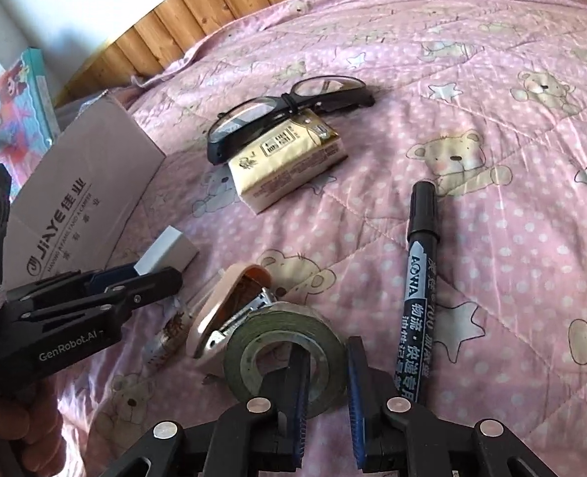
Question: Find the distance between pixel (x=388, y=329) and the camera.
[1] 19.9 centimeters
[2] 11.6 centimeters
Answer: [2]

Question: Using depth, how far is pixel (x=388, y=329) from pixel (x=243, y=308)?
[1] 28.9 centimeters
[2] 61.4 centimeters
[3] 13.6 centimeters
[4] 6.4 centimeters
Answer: [4]

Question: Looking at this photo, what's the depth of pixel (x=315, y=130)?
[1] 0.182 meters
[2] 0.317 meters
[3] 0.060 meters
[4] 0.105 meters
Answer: [1]

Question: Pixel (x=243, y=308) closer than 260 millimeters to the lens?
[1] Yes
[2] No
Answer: [1]

